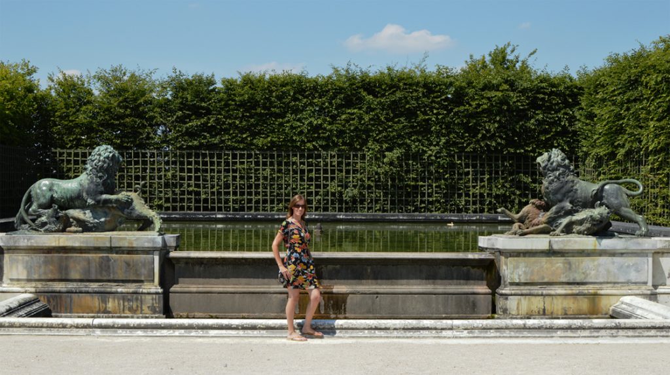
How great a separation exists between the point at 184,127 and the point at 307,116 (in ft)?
9.06

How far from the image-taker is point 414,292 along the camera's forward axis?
229 inches

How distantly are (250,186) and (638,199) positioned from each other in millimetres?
8040

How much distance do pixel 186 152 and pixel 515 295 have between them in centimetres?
996

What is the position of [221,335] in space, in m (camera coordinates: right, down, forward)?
(-0.85, 1.10, 4.73)

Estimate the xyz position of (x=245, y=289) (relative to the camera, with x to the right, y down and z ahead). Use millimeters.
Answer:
(-815, 932, 5789)

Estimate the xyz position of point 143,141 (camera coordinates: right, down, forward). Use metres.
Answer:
(-4.35, -1.06, 14.42)

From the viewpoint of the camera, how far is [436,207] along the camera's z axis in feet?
46.9

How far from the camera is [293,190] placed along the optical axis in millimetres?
14266

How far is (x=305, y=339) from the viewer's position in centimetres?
462

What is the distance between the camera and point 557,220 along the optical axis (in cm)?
592

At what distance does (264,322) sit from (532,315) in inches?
98.0

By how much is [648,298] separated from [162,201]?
35.0 ft

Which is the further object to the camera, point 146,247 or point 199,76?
point 199,76

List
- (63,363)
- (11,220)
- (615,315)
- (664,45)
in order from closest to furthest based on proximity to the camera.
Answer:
(63,363), (615,315), (11,220), (664,45)

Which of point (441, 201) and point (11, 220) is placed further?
point (441, 201)

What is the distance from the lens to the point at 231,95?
14383mm

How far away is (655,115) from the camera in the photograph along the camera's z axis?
11.5 m

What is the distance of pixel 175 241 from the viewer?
5906 mm

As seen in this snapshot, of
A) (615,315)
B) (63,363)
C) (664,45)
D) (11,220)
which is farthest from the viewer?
(664,45)

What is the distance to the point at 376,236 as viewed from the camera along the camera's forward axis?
8.73m

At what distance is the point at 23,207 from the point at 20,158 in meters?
8.61

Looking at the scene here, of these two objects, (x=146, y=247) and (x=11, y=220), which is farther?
(x=11, y=220)
